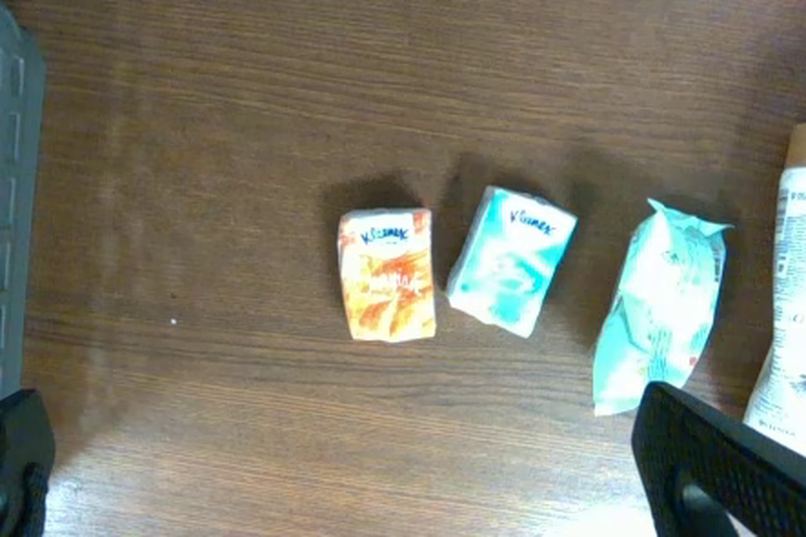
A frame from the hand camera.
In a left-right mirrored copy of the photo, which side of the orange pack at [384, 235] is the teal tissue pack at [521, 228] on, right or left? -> left
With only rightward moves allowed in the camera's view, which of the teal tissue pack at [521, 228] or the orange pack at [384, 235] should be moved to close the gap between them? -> the orange pack
